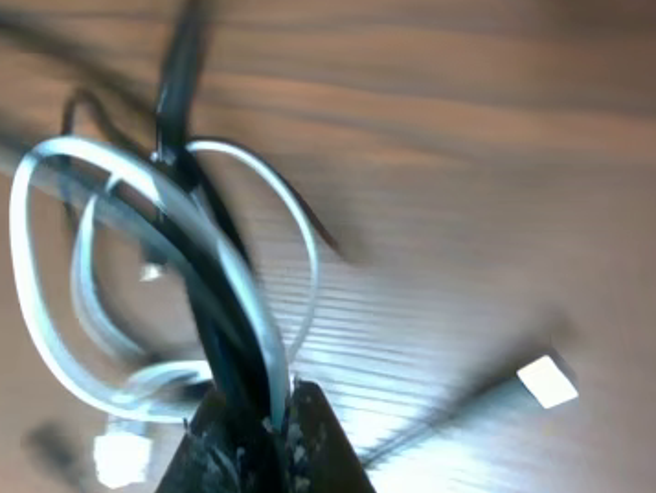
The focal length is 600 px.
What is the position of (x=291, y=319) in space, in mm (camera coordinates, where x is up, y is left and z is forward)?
(-30, 16, 248)

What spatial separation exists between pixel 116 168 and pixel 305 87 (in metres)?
0.09

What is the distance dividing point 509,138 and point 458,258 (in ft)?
0.15

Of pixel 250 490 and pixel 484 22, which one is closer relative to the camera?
pixel 250 490

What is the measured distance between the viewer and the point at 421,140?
0.23 meters

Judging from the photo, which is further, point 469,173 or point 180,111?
point 180,111

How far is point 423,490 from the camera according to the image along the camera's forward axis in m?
0.24

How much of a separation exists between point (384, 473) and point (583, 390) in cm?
8.1

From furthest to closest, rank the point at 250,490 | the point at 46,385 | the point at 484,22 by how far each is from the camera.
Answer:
1. the point at 46,385
2. the point at 484,22
3. the point at 250,490

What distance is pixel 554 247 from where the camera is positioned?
0.22m

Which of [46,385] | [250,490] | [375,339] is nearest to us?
[250,490]

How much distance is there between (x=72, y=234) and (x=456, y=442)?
19.0 centimetres

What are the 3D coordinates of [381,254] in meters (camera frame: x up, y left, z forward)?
(-0.003, -0.020, 0.237)

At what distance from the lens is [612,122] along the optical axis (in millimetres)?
215

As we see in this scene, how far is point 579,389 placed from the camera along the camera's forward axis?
0.23 m

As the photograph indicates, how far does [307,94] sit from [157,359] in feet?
0.44

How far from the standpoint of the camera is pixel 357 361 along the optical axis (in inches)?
9.58

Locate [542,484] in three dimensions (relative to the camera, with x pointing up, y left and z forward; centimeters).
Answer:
(-8.7, -7.8, 23.2)

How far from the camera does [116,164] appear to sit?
0.26m

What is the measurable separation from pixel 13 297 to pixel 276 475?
25.7cm

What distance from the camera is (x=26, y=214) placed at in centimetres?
27.4

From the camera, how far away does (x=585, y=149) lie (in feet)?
0.71
